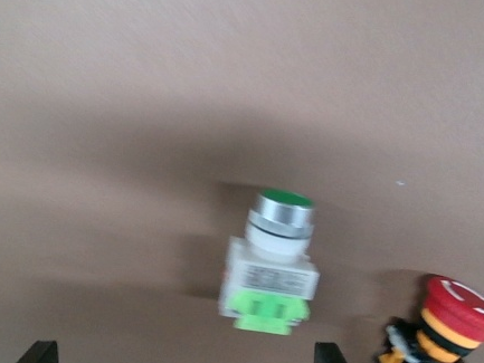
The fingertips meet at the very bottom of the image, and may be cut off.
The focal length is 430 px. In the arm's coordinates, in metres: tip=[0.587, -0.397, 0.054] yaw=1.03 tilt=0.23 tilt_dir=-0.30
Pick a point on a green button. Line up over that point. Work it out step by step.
Green button: pixel (269, 260)
Going straight down, the gripper lands at: (187, 272)
Gap right in the picture ≈ 0.039 m
Gap up in the picture ≈ 0.015 m
Picture right, in the arm's axes = (cos(yaw), sin(yaw)) = (cos(1.03), sin(1.03)) = (0.515, 0.857)
Picture up, in the arm's axes = (-sin(yaw), cos(yaw)) = (-0.857, 0.515)
Move = gap right × picture right + gap up × picture up = 0.039 × (0.515, 0.857) + 0.015 × (-0.857, 0.515) = (0.007, 0.041) m
New position = tip + move = (0.587, -0.397) + (0.007, 0.041) = (0.594, -0.356) m
Distance to move = √(0.007² + 0.041²) = 0.042 m
Lined up to begin with (within 0.02 m)? 0.042 ≥ 0.02, so no
